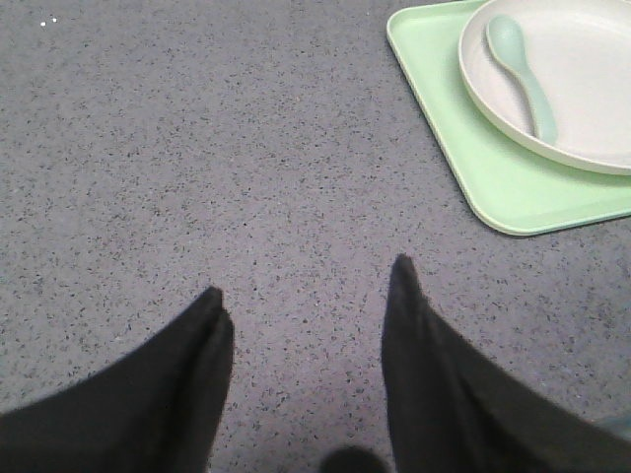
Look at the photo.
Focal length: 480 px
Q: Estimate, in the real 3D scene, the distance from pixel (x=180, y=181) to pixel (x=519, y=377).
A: 11 inches.
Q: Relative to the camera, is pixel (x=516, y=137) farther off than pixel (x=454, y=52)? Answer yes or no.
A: No.
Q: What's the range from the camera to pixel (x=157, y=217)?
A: 14 inches.
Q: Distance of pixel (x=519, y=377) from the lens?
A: 12 inches.
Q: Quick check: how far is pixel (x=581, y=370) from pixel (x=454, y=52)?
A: 12 inches.
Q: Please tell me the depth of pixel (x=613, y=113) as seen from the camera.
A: 17 inches.
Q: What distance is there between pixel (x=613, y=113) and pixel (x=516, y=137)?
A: 4 inches.
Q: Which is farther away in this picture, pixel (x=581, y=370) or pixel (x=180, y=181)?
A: Pixel (x=180, y=181).
